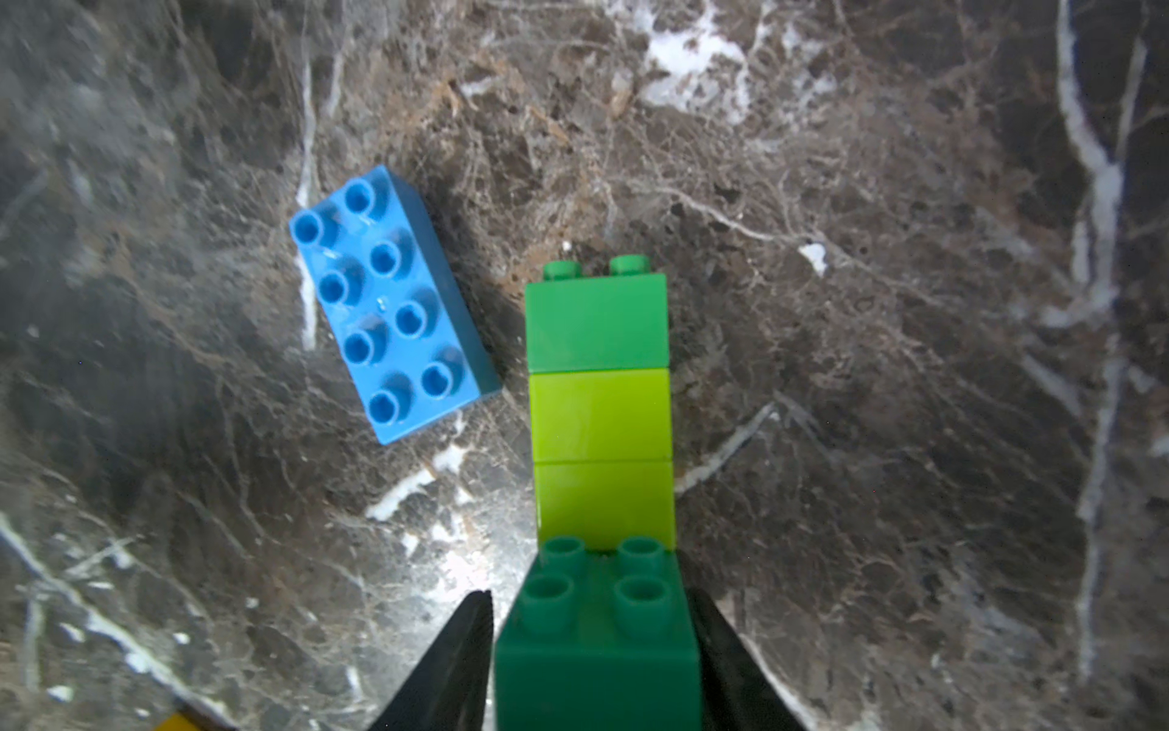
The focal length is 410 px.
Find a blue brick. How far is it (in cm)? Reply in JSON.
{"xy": [416, 359], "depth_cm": 11.0}
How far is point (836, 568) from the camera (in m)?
0.117
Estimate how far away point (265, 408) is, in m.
0.137
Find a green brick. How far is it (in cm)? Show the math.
Pixel: (598, 666)
Opposite edges: (500, 634), (693, 634)
Size in pixels = 693 - 500 = 193 px
Actual size ≈ 3.1 cm
Depth = focal length * actual size / size in pixels = 410 * 3.1 / 193 = 6.6 cm
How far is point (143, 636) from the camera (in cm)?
14.6
